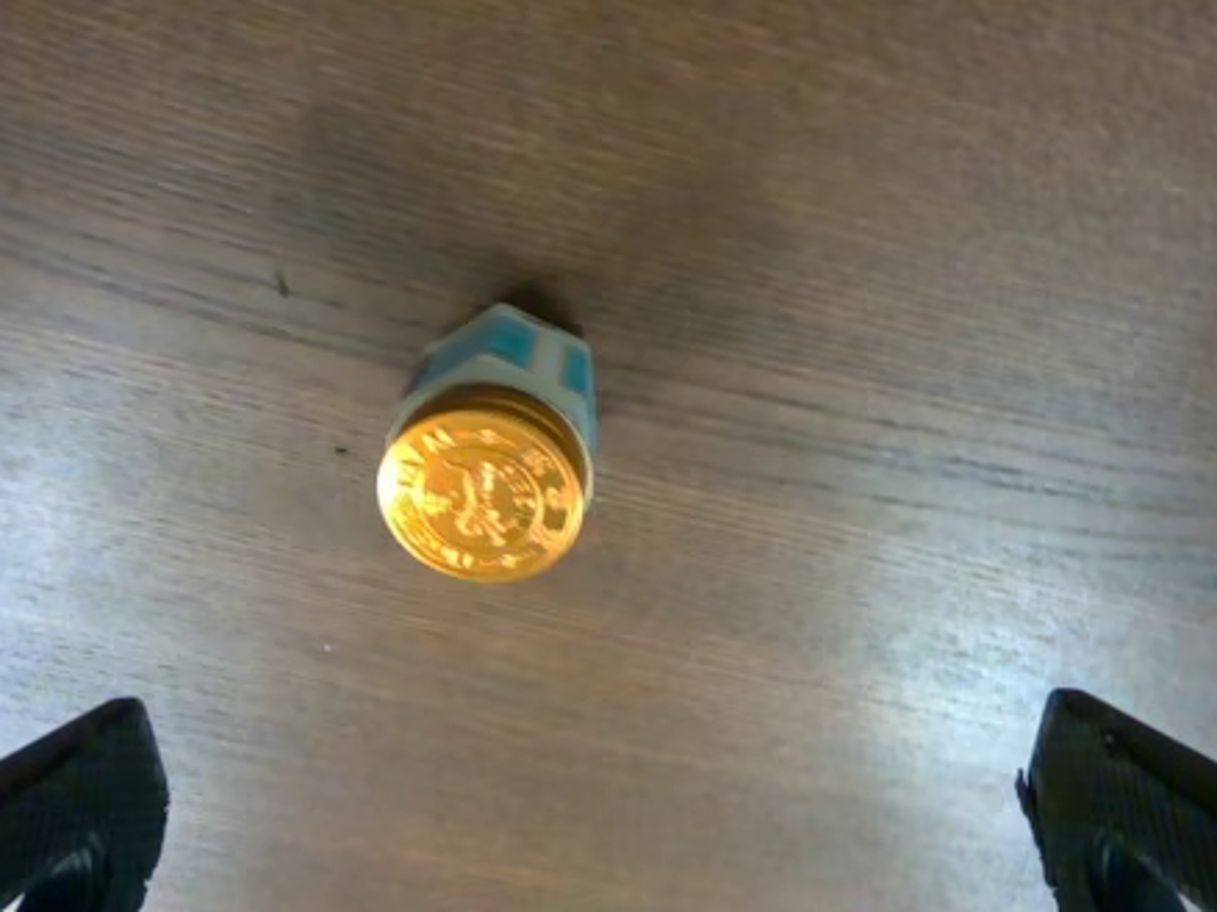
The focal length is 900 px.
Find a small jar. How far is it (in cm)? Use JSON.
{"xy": [486, 467], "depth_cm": 16.7}
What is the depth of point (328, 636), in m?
0.255
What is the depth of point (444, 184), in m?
0.194
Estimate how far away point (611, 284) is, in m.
0.204
